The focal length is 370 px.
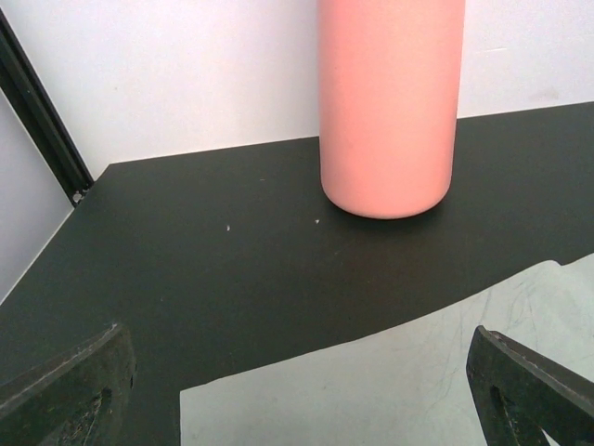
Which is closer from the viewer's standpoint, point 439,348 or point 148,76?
point 439,348

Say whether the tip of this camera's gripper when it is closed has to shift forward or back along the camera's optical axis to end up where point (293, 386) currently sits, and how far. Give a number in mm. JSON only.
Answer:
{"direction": "forward", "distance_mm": 119}

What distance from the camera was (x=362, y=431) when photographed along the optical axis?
0.190 metres

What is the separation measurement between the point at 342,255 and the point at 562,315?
15.3 centimetres

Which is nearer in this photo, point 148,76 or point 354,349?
point 354,349

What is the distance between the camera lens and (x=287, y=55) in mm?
426

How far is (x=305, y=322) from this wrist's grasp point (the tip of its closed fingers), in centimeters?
16.1

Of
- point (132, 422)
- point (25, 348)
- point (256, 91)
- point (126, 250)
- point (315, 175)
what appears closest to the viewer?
point (132, 422)

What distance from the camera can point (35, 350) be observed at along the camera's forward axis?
26.3cm

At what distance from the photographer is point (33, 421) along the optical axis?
6.2 centimetres

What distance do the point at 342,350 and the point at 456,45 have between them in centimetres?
22.5

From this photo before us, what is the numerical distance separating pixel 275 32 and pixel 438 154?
0.796 ft

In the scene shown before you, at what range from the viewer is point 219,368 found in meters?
0.233

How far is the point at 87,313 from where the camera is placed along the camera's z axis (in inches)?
11.32

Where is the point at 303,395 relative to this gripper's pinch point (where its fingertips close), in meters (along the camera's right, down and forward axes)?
(0.002, 0.065, 0.115)

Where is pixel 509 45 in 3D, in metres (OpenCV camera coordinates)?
(0.250, -0.215, 0.429)

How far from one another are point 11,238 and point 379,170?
1.305ft

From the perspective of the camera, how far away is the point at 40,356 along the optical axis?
10.20 inches

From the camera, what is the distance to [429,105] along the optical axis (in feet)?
0.874

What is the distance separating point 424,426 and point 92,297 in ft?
0.878

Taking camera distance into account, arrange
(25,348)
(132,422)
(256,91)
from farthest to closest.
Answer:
(256,91) > (25,348) > (132,422)

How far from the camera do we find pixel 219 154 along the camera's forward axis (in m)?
0.488

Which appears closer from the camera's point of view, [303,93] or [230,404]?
[230,404]

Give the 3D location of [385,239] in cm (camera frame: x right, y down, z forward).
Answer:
(7.4, 1.1, 31.2)

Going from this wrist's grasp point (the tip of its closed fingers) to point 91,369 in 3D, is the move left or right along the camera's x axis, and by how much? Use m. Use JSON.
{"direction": "left", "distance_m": 0.045}

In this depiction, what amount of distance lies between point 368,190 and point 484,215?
0.110m

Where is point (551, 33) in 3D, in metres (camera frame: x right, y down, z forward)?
(0.297, -0.226, 0.422)
